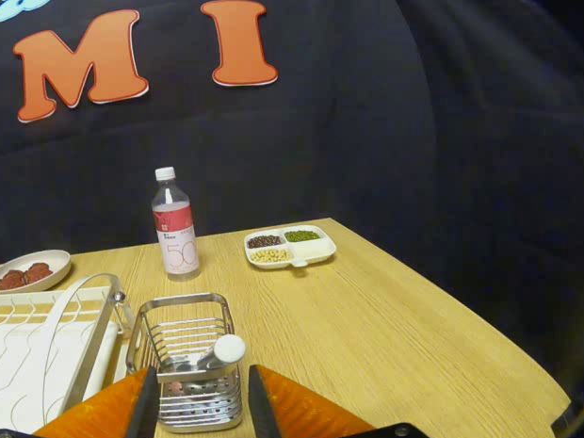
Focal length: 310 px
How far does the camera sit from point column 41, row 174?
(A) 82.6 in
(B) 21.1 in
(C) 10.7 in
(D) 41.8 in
B
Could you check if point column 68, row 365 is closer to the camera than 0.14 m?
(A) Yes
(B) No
B
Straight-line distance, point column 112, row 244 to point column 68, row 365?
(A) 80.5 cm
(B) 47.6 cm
B
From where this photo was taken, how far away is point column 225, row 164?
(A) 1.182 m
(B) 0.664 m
B
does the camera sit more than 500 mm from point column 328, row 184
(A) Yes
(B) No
A
